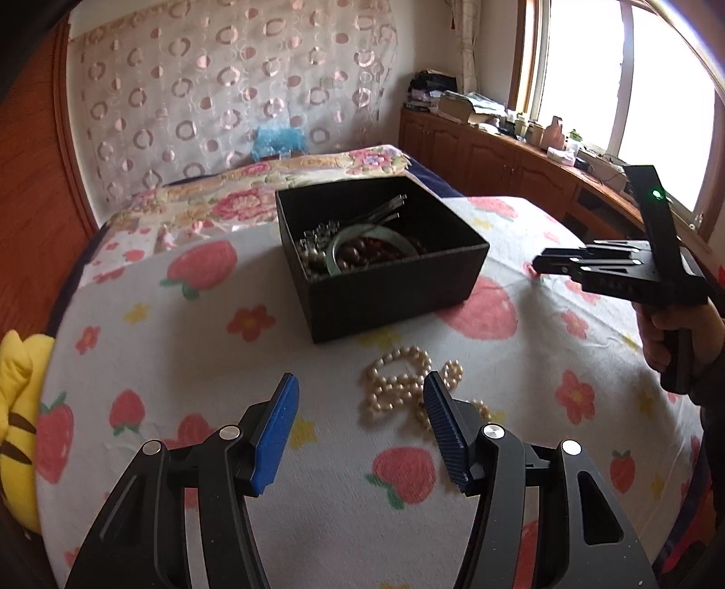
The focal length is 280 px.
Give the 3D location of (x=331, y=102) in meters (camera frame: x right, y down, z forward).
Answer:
(-0.216, -1.464, 1.582)

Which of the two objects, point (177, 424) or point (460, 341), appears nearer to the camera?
point (177, 424)

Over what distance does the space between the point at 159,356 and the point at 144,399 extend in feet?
0.117

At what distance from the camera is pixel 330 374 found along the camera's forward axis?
6.53 inches

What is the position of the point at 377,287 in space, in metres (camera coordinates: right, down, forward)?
(0.009, -0.012, 0.161)

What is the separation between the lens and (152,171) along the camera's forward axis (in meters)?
1.343

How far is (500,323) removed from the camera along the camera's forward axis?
20.2cm

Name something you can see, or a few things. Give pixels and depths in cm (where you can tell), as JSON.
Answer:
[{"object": "pearls", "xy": [408, 385], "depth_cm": 15.8}, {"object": "blanket", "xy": [317, 521], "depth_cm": 10.6}, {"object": "black box", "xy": [385, 290], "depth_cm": 16.6}, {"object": "pale green bangle", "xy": [345, 236]}, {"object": "yellow toy", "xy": [18, 408]}]

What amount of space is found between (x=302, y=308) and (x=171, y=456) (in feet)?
0.483

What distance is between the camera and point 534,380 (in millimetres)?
166

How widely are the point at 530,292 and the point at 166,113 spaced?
210.0 cm

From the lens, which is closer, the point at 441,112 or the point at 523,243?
the point at 523,243

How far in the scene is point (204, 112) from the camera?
1.267 metres

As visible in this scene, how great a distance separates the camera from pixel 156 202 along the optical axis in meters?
0.892

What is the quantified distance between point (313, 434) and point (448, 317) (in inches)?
5.01

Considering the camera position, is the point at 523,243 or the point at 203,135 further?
the point at 203,135

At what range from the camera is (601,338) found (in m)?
0.194

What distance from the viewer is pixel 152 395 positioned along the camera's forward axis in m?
0.141
